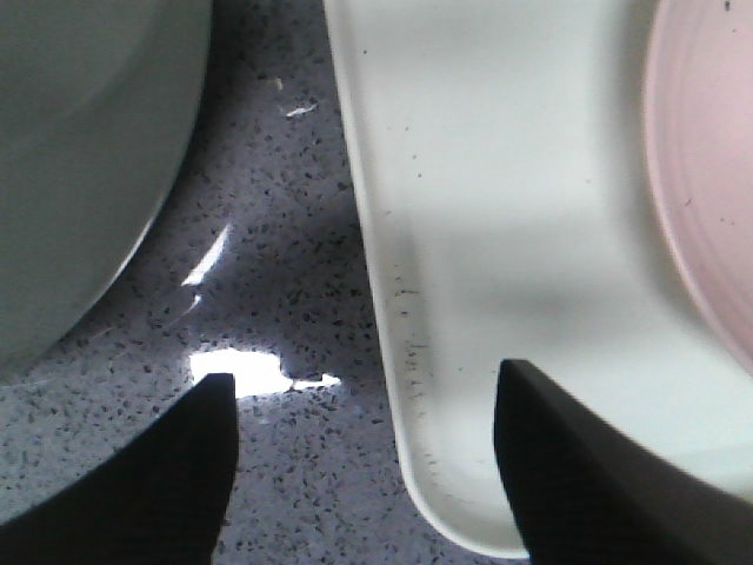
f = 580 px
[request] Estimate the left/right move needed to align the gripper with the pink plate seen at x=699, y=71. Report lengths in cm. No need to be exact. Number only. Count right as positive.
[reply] 10
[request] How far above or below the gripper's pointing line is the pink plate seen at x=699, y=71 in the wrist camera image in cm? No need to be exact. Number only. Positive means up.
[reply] 6
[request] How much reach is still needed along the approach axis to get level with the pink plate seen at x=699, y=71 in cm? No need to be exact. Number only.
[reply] 8
